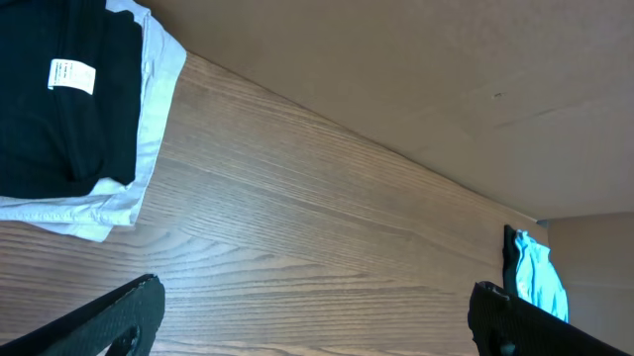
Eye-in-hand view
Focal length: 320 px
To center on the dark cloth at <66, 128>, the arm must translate left.
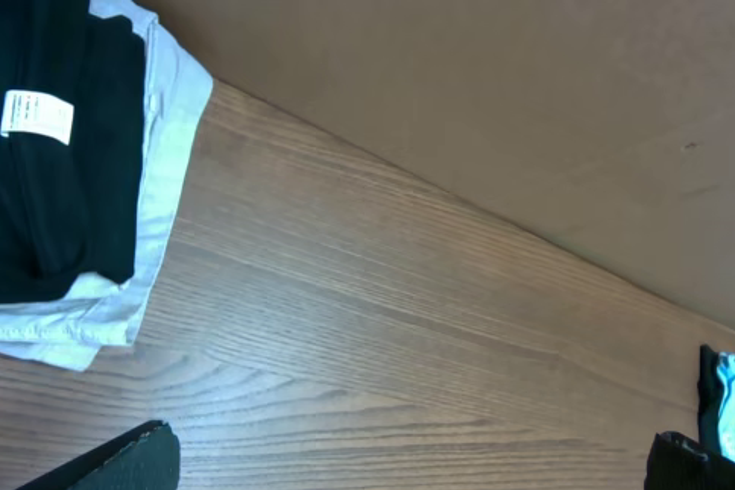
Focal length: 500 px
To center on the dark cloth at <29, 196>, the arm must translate left.
